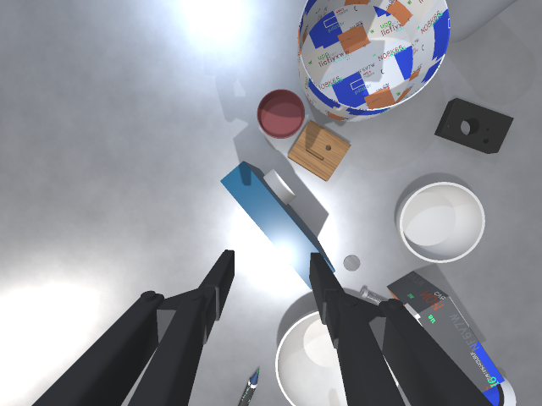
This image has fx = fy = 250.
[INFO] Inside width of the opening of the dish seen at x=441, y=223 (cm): 9.9 centimeters
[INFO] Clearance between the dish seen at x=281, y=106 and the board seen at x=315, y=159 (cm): 0.5 centimeters
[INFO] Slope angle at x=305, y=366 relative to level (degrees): 42 degrees
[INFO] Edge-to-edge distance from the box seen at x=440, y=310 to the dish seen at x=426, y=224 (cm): 2.5 centimeters
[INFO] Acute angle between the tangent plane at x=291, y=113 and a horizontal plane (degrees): 0 degrees
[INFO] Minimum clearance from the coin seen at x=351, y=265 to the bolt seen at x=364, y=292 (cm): 2.7 centimeters
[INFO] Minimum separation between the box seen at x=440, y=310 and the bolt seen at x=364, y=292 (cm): 0.6 centimeters
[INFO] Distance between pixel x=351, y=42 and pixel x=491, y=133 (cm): 22.0 centimeters
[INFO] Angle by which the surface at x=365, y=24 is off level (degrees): 0 degrees
